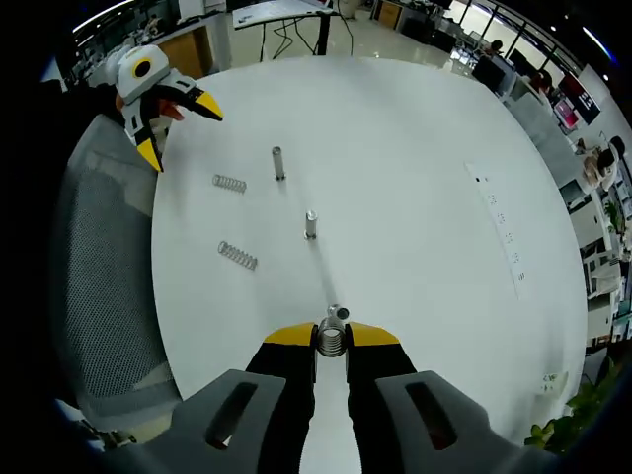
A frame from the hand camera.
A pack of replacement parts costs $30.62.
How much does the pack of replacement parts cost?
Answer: $30.62
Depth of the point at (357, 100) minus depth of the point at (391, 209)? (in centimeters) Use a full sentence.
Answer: The additional distance from the camera to the point at (357, 100), beyond the point at (391, 209), is 8.6 centimetres.
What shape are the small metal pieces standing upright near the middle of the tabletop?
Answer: Cylindrical
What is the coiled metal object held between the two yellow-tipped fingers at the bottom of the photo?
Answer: A spring
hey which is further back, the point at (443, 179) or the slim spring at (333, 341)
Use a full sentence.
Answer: For the point at (443, 179) versus the slim spring at (333, 341), the deeper object is the point at (443, 179).
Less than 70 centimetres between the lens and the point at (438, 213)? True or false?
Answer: True
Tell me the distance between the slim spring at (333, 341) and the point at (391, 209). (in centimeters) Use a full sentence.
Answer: The slim spring at (333, 341) and the point at (391, 209) sit about 21.5 centimetres from each other.
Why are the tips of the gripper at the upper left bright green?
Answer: They aren't green; the tips of that gripper are yellow.
